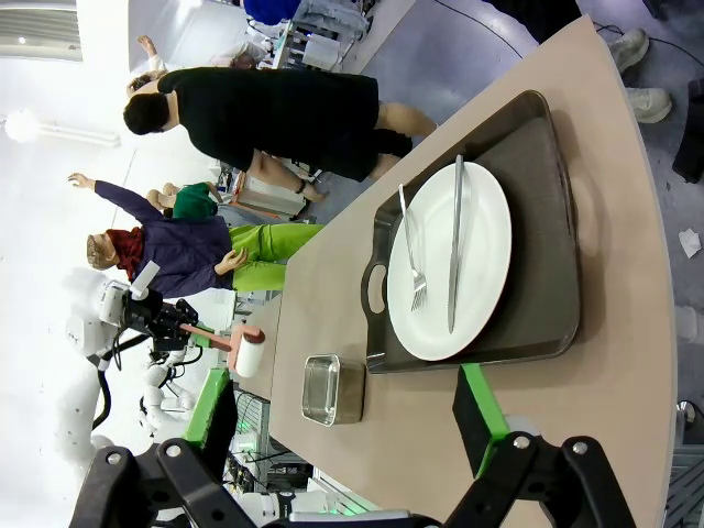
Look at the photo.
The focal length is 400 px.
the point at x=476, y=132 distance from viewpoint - 466 mm.
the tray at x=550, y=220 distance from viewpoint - 370 mm.
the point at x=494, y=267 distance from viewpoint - 418 mm.
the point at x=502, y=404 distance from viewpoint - 389 mm.
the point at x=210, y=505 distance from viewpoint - 74 mm.
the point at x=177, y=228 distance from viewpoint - 2045 mm.
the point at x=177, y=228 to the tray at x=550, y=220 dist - 2048 mm.
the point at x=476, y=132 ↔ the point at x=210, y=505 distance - 490 mm.
